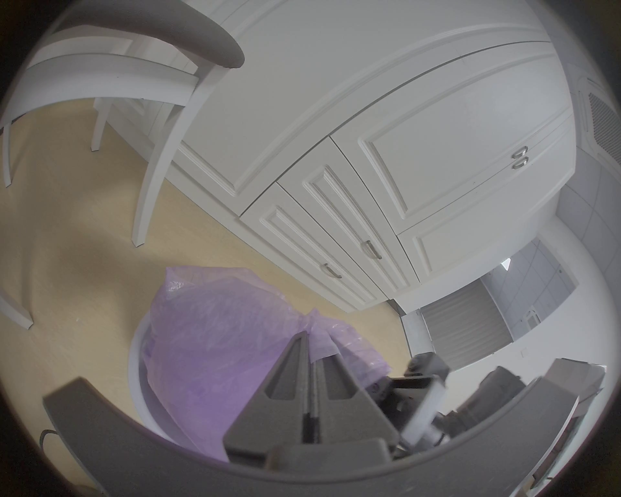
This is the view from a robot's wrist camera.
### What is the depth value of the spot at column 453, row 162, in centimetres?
Estimated at 36.4cm.

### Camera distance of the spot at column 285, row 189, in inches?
Roughly 17.9in.

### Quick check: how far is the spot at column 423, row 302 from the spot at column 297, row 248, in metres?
Roughly 2.181m in a straight line.

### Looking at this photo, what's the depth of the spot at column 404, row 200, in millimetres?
466mm.

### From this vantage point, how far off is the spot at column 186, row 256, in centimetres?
The spot at column 186, row 256 sits about 39.6cm away.

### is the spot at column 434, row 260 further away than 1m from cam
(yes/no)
no

